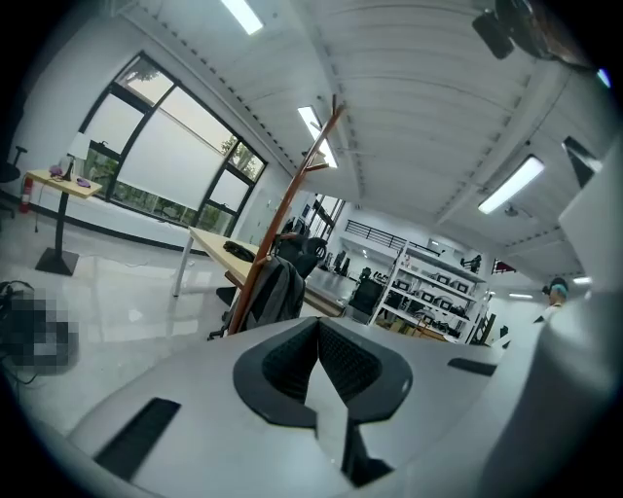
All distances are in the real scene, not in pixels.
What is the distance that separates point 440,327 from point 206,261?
4464mm

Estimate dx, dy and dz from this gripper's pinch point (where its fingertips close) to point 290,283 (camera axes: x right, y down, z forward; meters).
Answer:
(-0.077, 0.055, 0.314)

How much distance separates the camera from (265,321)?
15.46 inches

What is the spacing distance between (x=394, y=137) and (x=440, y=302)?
2.705 metres

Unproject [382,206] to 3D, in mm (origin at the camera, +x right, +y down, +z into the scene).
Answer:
(1541, -913, 3077)

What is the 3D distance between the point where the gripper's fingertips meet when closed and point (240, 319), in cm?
45.5

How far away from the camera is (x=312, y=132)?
162.3 cm

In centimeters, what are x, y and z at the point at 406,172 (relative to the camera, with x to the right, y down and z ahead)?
(145.1, -116.9, 193.2)

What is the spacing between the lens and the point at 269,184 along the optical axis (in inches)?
124.13

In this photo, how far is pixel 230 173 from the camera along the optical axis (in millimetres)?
2509

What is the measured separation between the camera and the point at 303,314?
2.186 metres

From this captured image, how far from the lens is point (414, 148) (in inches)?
56.79

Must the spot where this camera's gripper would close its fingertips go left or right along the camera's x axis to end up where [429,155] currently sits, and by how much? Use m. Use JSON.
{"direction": "right", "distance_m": 1.468}

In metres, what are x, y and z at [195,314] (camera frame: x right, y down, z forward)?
(-1.087, 0.623, 1.058)

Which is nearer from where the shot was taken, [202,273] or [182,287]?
[182,287]

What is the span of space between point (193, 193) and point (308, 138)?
2248 mm

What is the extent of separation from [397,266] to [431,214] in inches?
60.36

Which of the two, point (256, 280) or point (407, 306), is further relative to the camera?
point (407, 306)

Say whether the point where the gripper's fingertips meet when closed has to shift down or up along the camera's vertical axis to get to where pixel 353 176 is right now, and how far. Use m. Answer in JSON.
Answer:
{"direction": "up", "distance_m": 1.338}

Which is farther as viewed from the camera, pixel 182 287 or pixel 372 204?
pixel 372 204

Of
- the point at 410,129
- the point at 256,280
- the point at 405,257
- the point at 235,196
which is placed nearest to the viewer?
the point at 256,280

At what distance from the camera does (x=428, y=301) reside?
2.046 metres

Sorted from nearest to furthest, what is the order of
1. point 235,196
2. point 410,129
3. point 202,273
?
point 410,129 → point 202,273 → point 235,196

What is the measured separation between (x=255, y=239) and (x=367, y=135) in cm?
271.2

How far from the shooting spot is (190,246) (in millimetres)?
1091

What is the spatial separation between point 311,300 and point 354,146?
2.789 metres

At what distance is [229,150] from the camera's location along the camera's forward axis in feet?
7.421
